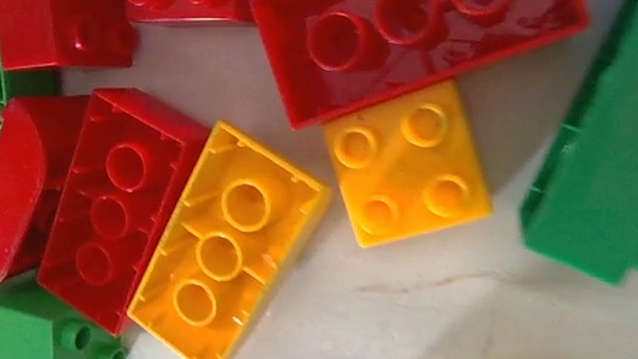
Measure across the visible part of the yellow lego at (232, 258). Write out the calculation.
Real size ≈ 3.1 cm
Edge pixels: (171, 220), (274, 285)
Size in the image = √((274 - 171)² + (285 - 220)²) = 122 px
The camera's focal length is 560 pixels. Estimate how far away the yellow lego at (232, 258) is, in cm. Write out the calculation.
Distance = focal length × real size / size in the image = 560 × 3.1 / 122 = 14.2 cm
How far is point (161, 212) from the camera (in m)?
0.145
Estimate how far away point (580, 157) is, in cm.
10.1
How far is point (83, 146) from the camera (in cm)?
15.0
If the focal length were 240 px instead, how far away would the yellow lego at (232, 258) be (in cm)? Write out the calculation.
Distance = focal length × real size / size in the image = 240 × 3.1 / 122 = 6.1 cm
